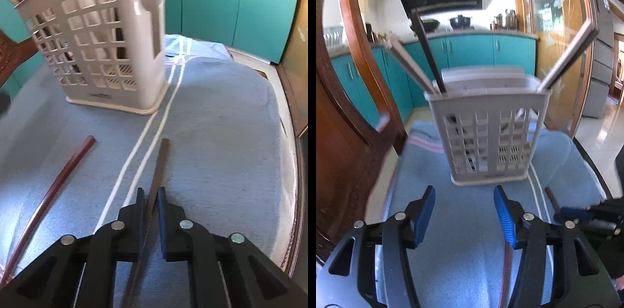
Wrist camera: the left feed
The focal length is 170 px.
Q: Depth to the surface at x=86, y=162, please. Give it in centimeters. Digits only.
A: 15
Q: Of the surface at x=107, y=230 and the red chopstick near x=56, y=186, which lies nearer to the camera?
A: surface at x=107, y=230
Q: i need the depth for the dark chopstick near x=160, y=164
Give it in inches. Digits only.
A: 6
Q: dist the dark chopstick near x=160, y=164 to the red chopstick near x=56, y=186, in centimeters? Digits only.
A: 10
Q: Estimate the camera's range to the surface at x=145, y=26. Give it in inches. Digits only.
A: 4
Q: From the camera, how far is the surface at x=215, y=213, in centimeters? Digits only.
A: 12
